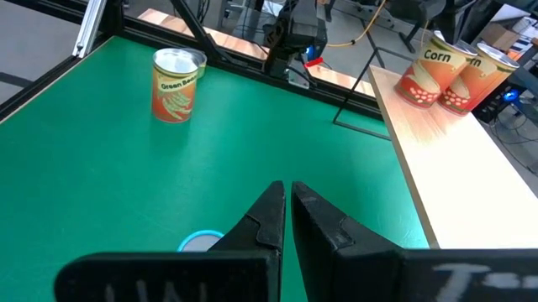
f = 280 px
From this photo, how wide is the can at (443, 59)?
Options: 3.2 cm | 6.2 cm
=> 6.2 cm
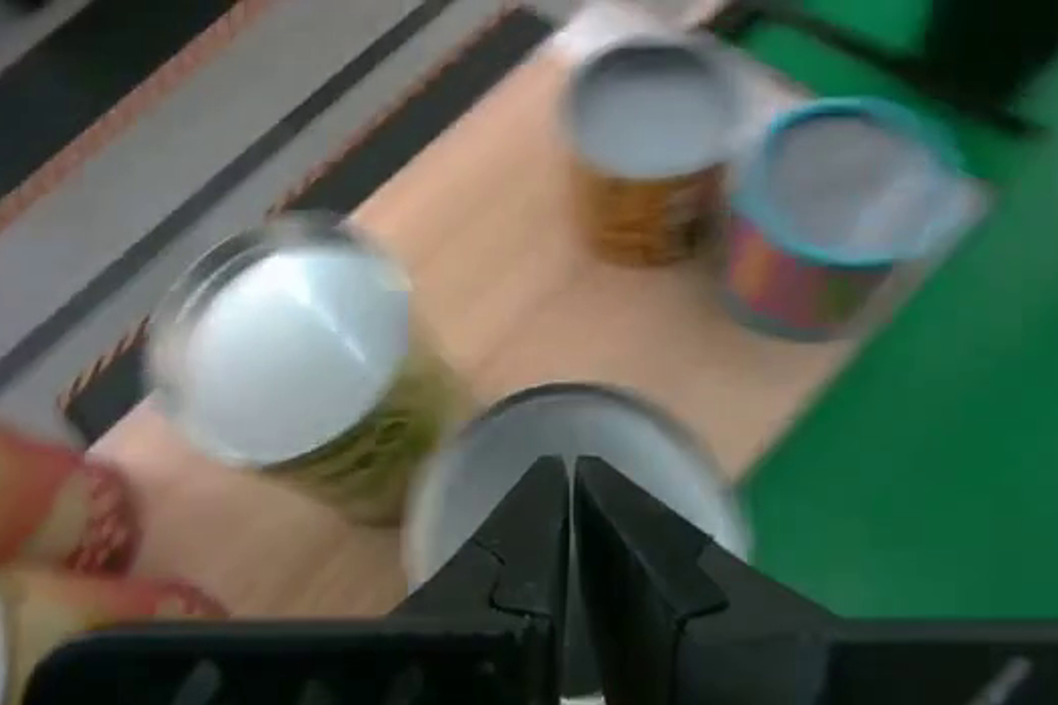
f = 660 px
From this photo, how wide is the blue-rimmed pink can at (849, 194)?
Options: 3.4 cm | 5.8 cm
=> 5.8 cm
